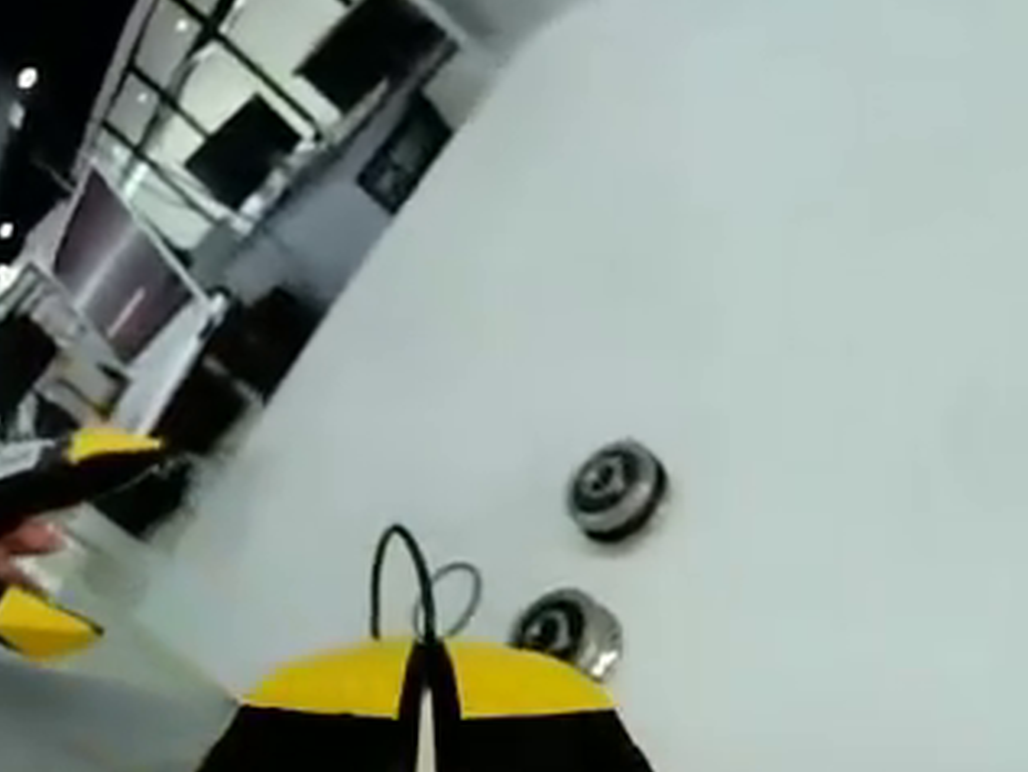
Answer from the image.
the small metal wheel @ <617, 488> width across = 1.6 inches
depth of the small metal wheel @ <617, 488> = 10.0 inches
